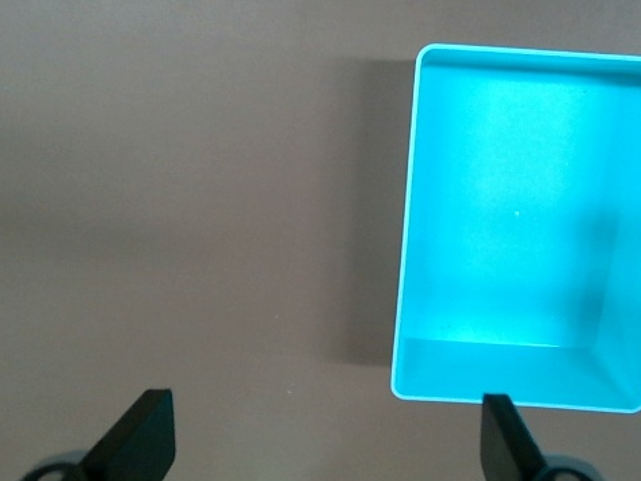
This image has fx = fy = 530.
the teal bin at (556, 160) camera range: 530 mm.
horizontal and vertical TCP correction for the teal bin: 205 mm to the right, 70 mm up.
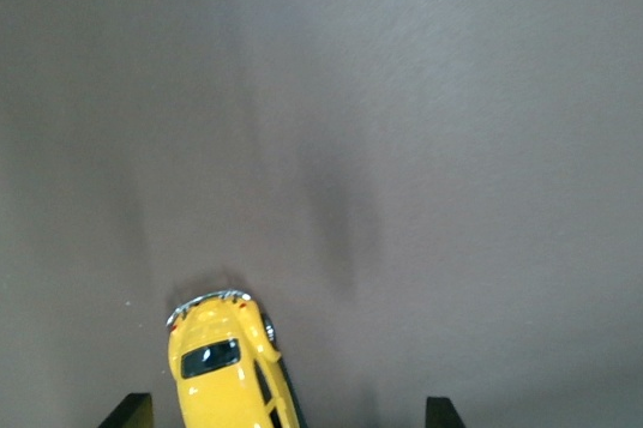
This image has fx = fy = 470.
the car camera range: 192 mm.
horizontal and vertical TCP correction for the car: 23 mm to the left, 17 mm down.
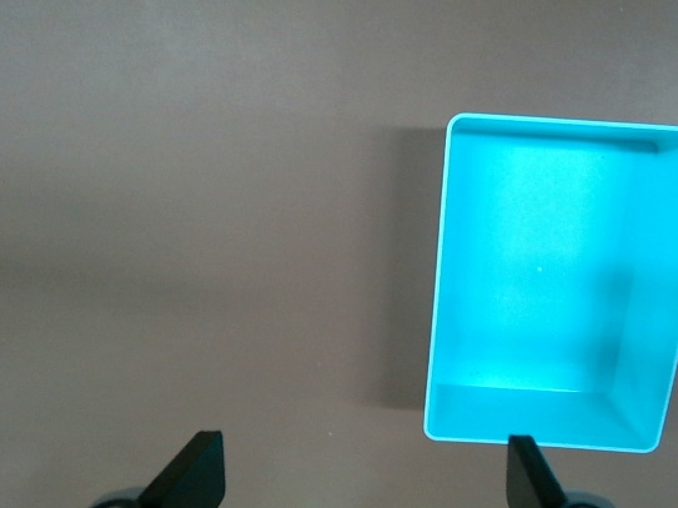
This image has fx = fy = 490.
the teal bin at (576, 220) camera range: 531 mm.
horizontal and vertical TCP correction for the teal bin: 205 mm to the right, 70 mm up.
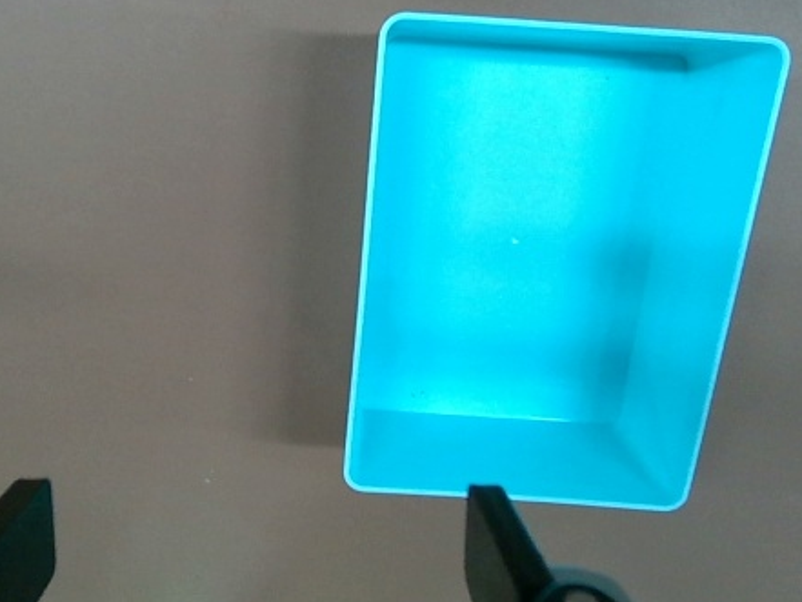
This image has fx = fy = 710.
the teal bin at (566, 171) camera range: 528 mm.
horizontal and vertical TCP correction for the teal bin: 204 mm to the right, 70 mm up.
